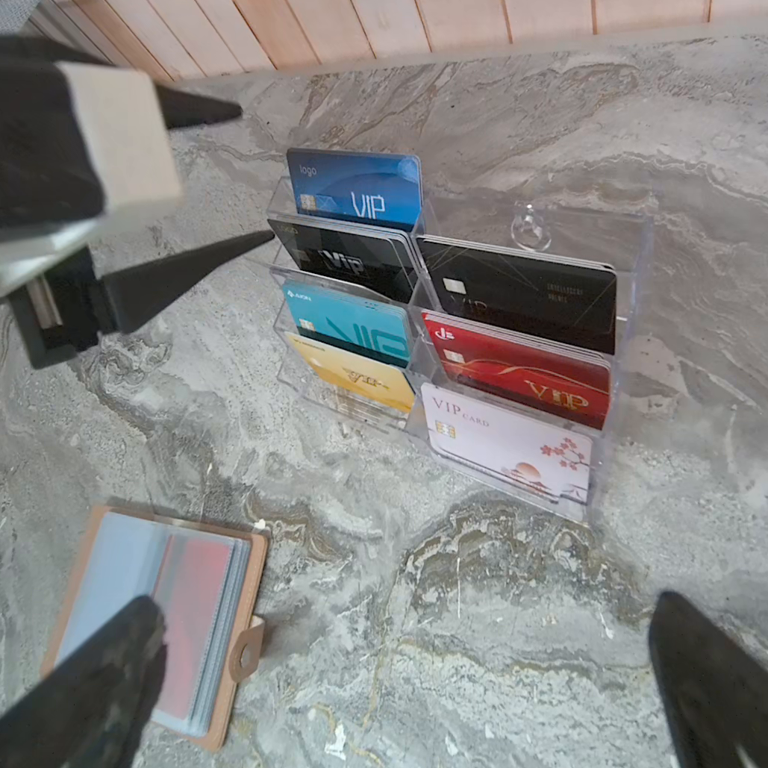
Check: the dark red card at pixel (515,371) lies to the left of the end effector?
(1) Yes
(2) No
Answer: (2)
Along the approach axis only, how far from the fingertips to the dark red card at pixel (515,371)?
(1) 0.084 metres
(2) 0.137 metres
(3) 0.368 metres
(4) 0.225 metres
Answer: (2)
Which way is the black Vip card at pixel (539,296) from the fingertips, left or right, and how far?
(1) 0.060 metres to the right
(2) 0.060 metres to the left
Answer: (1)
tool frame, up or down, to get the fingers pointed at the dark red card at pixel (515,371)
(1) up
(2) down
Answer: (2)
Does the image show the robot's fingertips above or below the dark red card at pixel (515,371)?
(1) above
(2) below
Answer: (2)
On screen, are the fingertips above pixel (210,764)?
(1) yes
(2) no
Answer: (1)
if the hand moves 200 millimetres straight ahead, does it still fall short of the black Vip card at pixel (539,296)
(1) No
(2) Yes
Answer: (1)
